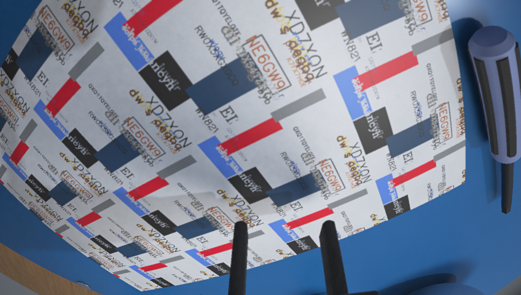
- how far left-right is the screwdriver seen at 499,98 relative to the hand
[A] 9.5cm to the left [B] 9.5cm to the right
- [B] 9.5cm to the right
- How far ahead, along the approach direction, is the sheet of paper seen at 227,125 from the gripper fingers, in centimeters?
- 2.2cm
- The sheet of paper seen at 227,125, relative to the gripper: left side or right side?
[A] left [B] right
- [A] left
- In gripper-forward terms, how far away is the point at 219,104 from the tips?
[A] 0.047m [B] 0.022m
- [B] 0.022m
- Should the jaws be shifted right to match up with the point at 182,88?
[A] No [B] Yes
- [A] No
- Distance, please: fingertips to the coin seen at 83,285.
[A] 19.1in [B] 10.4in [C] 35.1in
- [B] 10.4in
